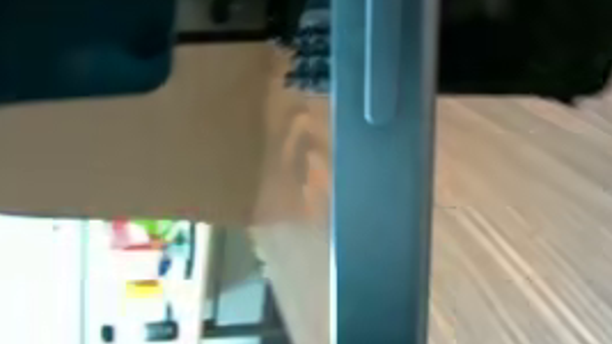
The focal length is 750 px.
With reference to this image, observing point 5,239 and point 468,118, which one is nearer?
point 468,118

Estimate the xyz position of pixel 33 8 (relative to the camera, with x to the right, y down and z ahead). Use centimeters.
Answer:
(-4.2, -2.6, 12.1)

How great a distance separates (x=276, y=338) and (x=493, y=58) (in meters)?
2.502

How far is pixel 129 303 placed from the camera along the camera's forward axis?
2.441 meters

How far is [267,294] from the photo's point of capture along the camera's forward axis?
2478mm

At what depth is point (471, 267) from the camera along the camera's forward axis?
375 millimetres

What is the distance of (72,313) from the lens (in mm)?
2638

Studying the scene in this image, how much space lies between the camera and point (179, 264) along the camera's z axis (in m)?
2.310

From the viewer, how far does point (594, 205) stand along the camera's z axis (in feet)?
0.910

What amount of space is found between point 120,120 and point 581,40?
2.556 feet

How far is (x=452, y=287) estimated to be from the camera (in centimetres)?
39.5

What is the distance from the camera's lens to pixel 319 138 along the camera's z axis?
63.6 centimetres

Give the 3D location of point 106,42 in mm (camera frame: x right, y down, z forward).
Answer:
(-33, -22, 130)

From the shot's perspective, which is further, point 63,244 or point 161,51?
point 63,244

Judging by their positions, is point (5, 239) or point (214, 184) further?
point (5, 239)

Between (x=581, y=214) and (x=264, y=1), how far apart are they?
0.186 metres

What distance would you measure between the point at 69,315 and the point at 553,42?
2.731 metres
